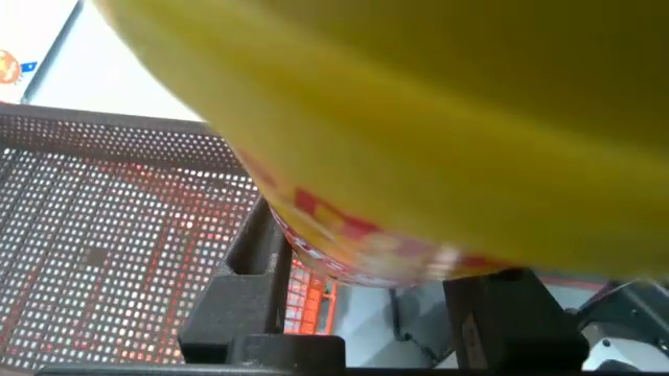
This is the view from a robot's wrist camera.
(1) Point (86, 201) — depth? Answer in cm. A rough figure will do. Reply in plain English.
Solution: Measured from the camera, point (86, 201) is 48 centimeters away.
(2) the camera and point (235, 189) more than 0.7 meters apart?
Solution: nope
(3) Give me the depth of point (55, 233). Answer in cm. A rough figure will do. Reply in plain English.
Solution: Point (55, 233) lies at roughly 46 centimeters from the camera.
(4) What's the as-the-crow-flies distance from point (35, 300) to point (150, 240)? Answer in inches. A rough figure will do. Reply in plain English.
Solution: The vector from point (35, 300) to point (150, 240) has a length of 6 inches.
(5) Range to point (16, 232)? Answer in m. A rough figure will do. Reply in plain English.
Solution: The depth of point (16, 232) is 0.47 meters.
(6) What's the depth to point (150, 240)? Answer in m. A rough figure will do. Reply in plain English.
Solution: From the lens, point (150, 240) is about 0.45 meters away.
